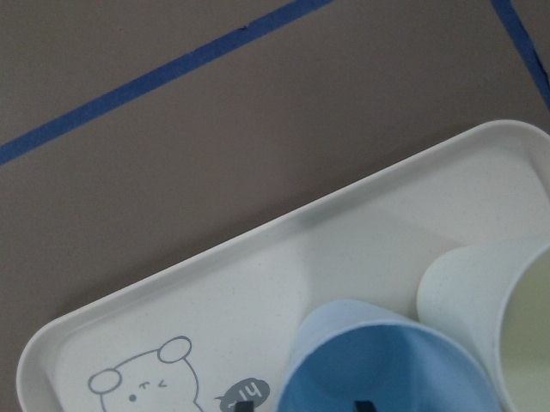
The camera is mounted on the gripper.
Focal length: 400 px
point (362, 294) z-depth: 8.4 inches
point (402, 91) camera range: 8.6 inches
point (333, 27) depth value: 8.7 inches
